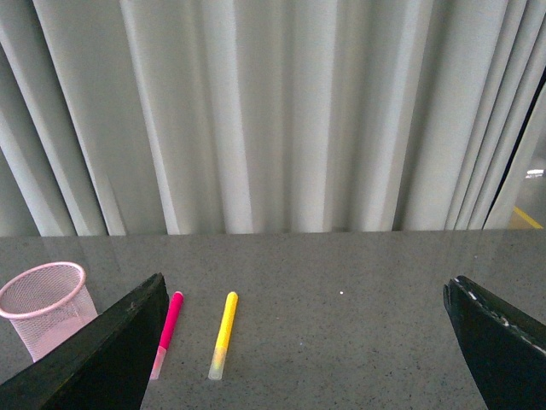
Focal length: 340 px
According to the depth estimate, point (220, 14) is 19.3 inches from the camera.
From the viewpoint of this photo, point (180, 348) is 16.9 inches away.
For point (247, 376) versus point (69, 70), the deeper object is point (69, 70).
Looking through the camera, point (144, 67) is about 19.7 inches away.
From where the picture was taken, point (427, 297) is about 19.6 inches away.
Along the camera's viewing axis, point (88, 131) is 21.8 inches out.
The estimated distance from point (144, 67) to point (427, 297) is 21.3 inches.
